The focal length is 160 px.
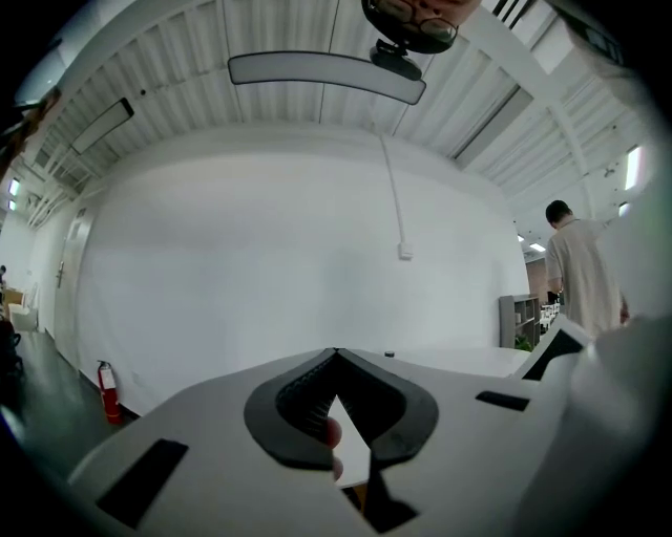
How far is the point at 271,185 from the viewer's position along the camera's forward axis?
0.913 metres

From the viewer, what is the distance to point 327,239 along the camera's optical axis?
884 millimetres

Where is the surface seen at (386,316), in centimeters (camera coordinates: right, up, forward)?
(28.1, -25.6, 83.7)

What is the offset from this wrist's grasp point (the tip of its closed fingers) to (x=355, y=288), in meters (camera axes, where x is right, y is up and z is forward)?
(0.096, -0.048, 0.734)

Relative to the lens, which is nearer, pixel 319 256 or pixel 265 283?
pixel 265 283

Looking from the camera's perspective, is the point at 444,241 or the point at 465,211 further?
the point at 465,211

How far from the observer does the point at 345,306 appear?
0.814m

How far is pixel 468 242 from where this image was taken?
1.079m

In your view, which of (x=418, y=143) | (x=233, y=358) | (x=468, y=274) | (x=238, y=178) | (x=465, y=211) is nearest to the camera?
(x=233, y=358)

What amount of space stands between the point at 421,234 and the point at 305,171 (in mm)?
912

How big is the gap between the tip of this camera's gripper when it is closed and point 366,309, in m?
0.752

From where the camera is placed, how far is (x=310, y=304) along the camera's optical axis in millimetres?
788

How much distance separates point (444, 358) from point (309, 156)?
1.680 metres

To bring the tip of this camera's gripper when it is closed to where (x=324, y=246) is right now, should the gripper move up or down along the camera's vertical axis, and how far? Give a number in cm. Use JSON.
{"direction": "up", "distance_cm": 18.3}

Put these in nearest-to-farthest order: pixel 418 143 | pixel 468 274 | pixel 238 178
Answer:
pixel 238 178
pixel 468 274
pixel 418 143

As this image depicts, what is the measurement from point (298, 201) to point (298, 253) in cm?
33.6

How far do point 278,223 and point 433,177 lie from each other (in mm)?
1374

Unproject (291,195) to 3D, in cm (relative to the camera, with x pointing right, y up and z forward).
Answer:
(-27.9, 46.6, 91.4)

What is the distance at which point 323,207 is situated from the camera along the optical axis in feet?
3.047

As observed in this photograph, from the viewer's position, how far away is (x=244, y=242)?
80.5 cm

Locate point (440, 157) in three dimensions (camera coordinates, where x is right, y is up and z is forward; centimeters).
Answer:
(112.1, 121.2, 131.0)

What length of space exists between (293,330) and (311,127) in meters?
1.608

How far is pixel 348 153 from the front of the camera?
108.0 cm

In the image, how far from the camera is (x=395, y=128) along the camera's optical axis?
3.810 feet

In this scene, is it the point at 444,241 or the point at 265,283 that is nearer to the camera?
the point at 265,283

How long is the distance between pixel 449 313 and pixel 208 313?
4.765 feet

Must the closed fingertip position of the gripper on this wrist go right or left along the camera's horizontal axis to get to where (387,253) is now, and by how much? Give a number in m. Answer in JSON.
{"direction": "right", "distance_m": 0.304}
